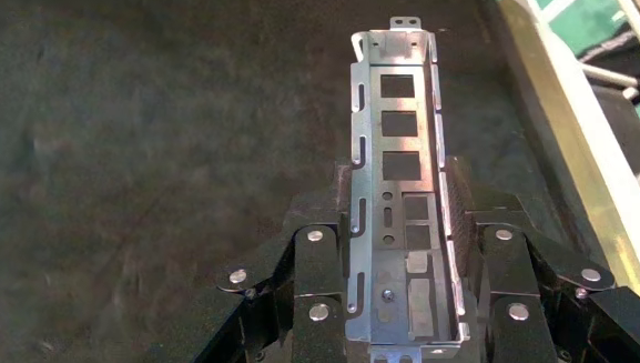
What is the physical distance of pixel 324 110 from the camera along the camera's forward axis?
24.9 cm

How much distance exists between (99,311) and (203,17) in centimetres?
14.1

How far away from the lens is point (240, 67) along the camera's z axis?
23.4 centimetres

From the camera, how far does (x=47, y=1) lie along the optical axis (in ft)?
0.653

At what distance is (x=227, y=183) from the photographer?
0.205 m

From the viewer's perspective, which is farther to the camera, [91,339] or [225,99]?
[225,99]

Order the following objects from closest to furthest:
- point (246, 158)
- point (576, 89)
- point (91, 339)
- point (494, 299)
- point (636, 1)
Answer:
1. point (494, 299)
2. point (91, 339)
3. point (246, 158)
4. point (576, 89)
5. point (636, 1)

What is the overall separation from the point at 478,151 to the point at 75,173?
0.725 feet

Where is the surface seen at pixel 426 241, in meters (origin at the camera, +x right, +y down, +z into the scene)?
(0.034, 0.019, 0.153)

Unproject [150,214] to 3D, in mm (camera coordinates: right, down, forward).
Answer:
(-61, 12, 183)

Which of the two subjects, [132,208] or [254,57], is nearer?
[132,208]

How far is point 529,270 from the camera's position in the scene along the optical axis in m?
0.104

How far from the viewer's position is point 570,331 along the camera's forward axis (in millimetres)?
104

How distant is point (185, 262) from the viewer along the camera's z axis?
0.182 metres

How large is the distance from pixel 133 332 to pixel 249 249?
5.0 cm

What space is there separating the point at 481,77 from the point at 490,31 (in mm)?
54

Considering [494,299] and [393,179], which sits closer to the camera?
[494,299]

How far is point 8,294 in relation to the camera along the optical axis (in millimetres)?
153

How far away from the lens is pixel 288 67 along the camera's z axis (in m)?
0.249

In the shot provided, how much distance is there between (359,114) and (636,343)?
0.116 m

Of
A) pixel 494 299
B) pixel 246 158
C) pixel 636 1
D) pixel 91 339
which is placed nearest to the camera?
pixel 494 299

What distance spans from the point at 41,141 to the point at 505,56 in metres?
0.307

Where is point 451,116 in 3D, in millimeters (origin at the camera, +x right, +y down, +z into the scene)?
(84, -42, 300)
